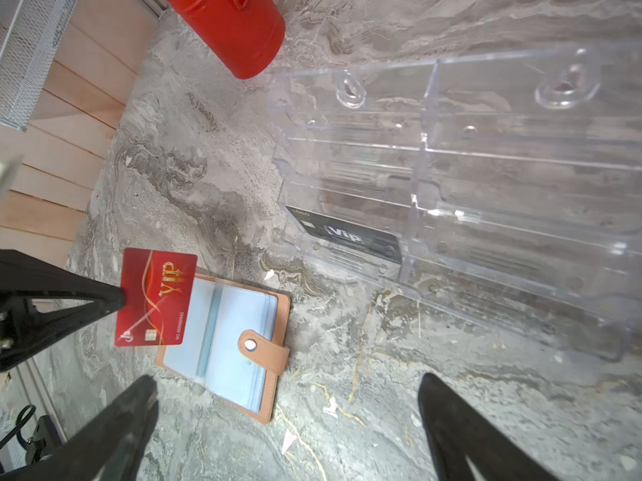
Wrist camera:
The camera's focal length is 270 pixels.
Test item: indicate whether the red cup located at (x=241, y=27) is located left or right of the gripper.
Left.
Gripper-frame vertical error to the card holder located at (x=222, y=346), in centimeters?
Down: 12.2 cm.
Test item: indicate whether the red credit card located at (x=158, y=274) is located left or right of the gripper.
Left.
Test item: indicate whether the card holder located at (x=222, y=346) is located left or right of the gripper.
Left.
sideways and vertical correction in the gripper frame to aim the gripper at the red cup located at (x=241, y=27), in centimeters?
Left: 5.6 cm / up: 15.0 cm.
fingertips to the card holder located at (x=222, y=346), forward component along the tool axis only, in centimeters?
13.0 cm.
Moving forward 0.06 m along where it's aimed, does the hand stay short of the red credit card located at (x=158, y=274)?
Yep.
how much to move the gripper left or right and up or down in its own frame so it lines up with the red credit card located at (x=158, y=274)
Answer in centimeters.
Left: 10.2 cm / down: 3.0 cm.
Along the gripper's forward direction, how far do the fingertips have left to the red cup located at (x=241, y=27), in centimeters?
30.4 cm.
